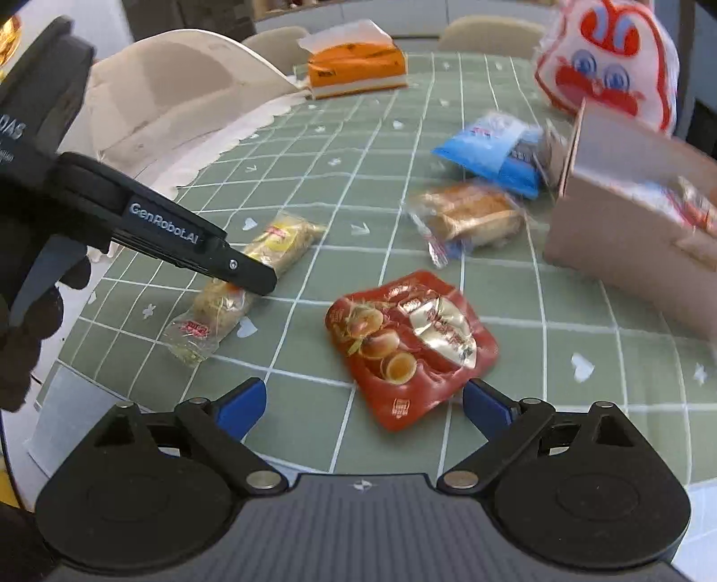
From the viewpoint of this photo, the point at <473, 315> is 166 millimetres away.
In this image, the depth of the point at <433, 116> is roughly 368 millimetres.
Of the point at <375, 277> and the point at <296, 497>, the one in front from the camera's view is the point at <296, 497>.
